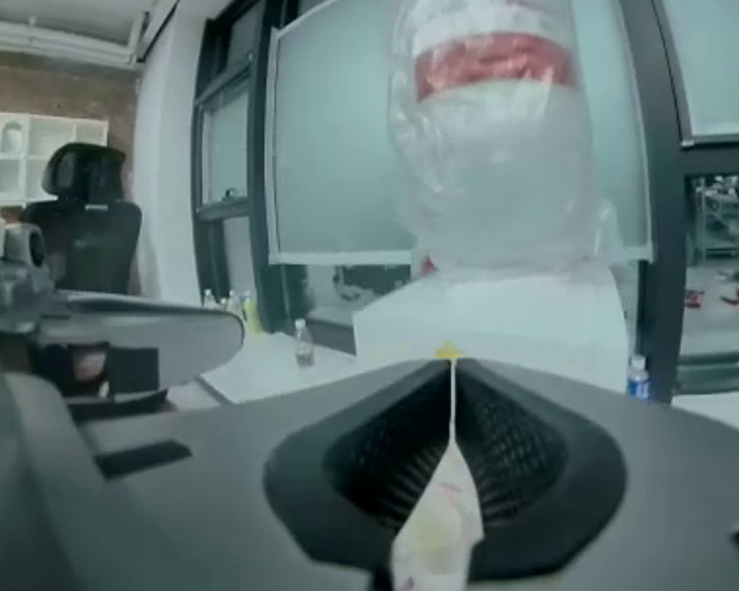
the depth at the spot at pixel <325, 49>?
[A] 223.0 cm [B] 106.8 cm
[B] 106.8 cm

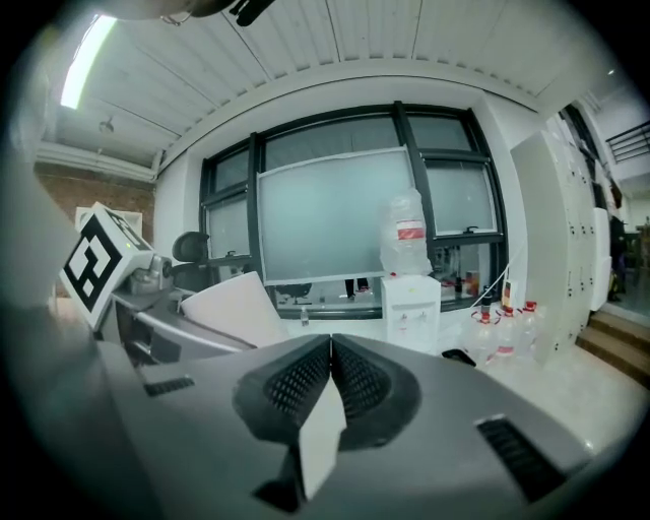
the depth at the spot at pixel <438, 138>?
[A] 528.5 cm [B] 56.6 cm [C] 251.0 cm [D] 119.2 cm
[D] 119.2 cm

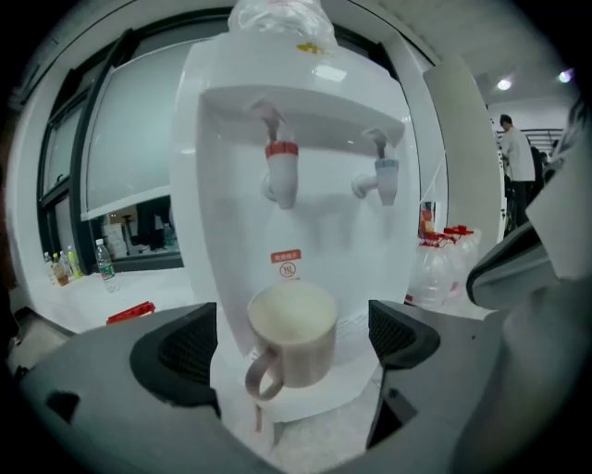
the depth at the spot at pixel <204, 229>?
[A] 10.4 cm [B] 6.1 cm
[A] 10.4 cm

